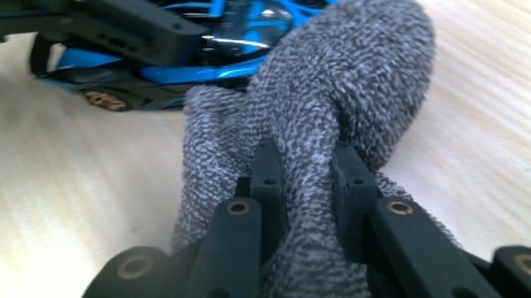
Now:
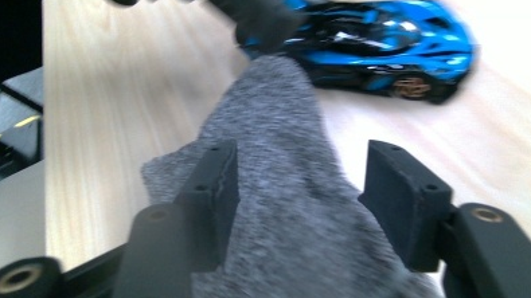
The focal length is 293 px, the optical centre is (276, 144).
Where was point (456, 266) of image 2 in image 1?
on the gripper
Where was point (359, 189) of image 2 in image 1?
hidden
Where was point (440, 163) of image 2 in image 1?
hidden
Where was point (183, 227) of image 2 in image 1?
on the gripper
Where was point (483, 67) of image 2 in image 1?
hidden
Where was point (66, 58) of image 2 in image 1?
out of view
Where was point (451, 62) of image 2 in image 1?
hidden
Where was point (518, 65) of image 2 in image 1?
hidden
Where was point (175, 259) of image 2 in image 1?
on the gripper
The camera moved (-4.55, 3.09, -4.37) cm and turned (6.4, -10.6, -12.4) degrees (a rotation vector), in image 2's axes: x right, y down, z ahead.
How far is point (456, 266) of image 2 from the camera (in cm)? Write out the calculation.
Match in image 1: it moves with the camera, so can't triangulate
Estimated depth ≈ 6.3 cm
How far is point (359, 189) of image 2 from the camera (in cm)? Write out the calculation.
Match in image 1: hidden, so can't triangulate
Estimated depth ≈ 15.5 cm
